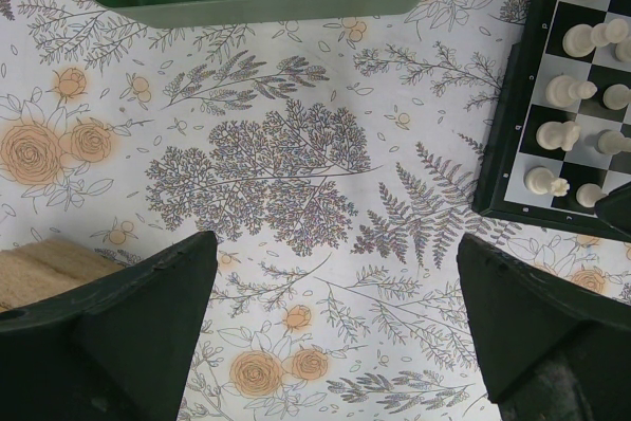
The board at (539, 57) is on the left or the right of the end effector? Use a full sentence. -> With the gripper as reference, the board sits to the right.
The white pawn at (541, 181), left or right of the fingertips, and how much? Use a full sentence. -> The off-center distance of the white pawn at (541, 181) from the gripper centerline is 0.13 m to the right.
How far ahead of the fingertips is the board, measured along the gripper's pointing direction? Use a full sentence. -> The axial distance from the jaws to the board is 0.15 m.
Compute the depth of the white pawn at (541, 181) in camera coordinates. Use a full sentence. -> Relative to the camera, the white pawn at (541, 181) sits at a depth of 0.26 m.
